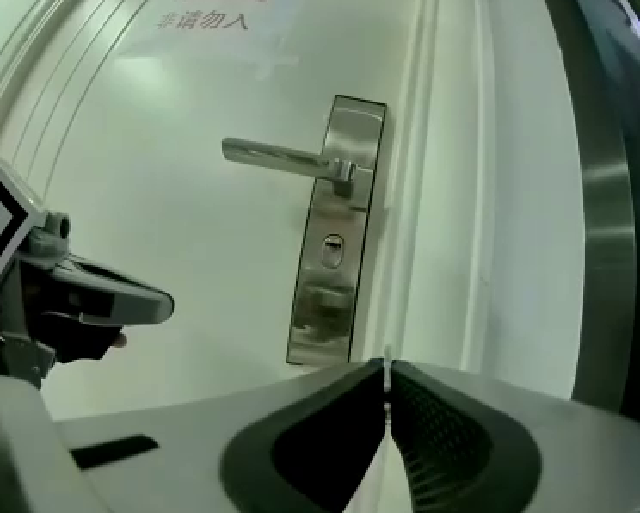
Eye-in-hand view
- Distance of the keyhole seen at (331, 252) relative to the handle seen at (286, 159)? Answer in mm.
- About 109 mm, straight-line.
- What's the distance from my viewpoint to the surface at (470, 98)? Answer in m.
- Approximately 0.250 m.
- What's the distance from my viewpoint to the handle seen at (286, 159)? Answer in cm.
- It's 23.7 cm away.
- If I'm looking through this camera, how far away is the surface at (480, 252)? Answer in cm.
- 23.4 cm or so.
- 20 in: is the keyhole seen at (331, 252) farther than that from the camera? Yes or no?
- no
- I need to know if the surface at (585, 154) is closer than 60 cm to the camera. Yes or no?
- yes
